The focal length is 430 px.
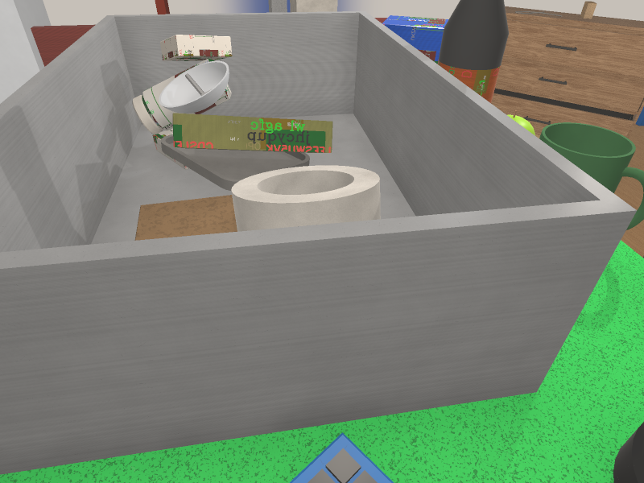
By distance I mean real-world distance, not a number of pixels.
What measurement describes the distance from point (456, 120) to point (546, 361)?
222mm

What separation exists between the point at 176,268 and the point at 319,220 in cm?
11.0

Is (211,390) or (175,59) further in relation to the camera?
(175,59)

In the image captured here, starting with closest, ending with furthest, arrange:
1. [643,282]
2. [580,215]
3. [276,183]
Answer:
[580,215] < [276,183] < [643,282]

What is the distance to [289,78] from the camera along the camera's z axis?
73.2 cm

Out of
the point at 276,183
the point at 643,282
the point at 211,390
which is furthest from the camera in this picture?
the point at 643,282

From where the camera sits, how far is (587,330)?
0.39 m

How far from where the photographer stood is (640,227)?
2.12 meters

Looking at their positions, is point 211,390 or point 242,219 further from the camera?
point 242,219

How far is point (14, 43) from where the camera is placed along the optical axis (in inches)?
73.29

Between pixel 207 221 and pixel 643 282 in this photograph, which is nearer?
pixel 207 221

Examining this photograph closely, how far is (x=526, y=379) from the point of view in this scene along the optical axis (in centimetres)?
32.0

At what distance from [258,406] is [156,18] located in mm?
613

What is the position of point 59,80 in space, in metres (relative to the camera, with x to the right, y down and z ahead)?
(-0.264, -0.162, 0.430)

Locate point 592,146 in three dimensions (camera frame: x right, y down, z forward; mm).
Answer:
(310, -109, 490)

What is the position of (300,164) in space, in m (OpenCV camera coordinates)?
(-0.028, -0.100, 0.553)

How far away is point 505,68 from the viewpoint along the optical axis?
215.5cm

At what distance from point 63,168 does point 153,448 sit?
286 millimetres

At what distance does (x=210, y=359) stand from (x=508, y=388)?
22.4 cm

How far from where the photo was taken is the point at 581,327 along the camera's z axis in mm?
388

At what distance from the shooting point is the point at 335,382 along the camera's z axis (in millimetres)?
281

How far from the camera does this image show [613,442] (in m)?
0.30

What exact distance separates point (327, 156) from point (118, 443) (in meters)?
0.47
